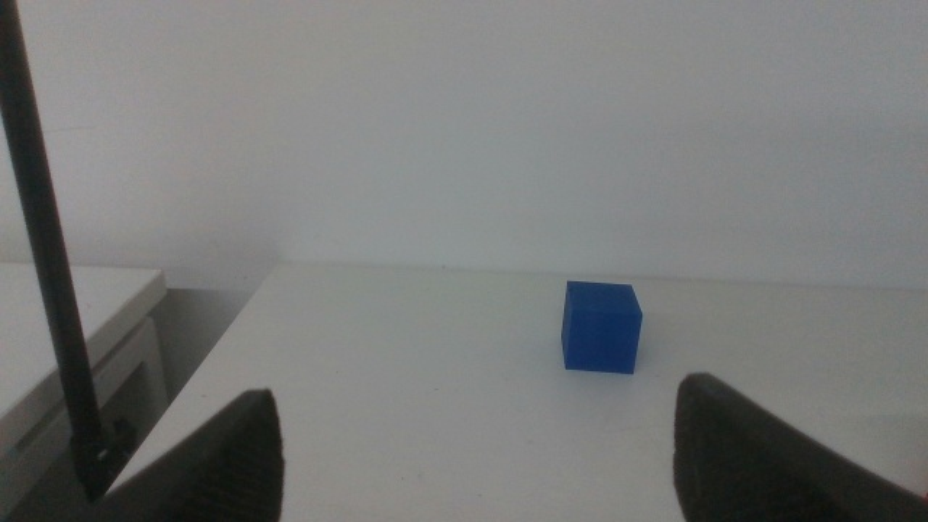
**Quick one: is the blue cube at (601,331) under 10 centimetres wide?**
yes

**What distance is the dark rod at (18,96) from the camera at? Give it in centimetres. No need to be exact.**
38 centimetres

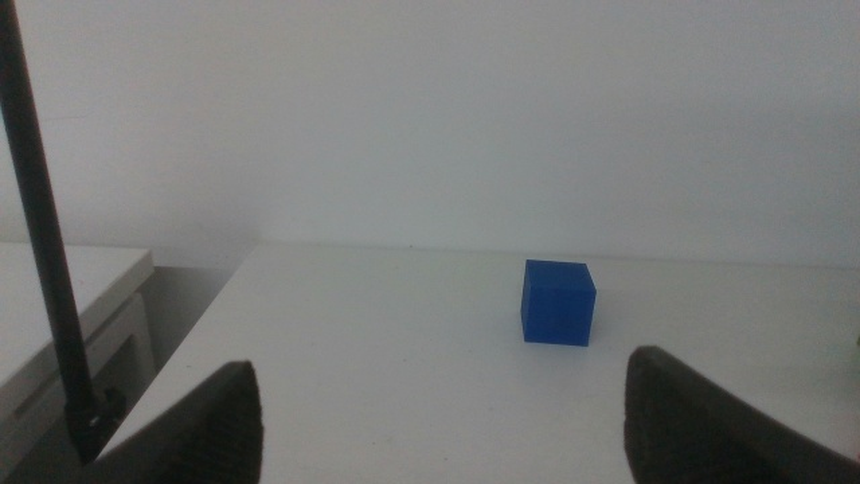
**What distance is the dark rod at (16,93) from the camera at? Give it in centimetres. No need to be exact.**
38 centimetres

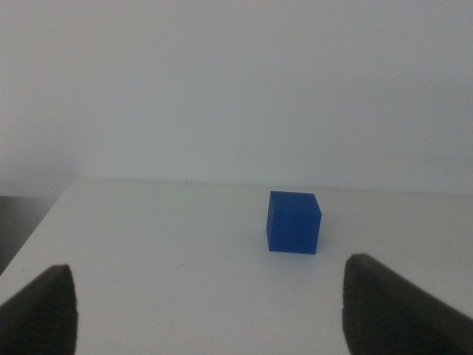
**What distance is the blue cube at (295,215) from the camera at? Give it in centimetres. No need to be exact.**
48 centimetres

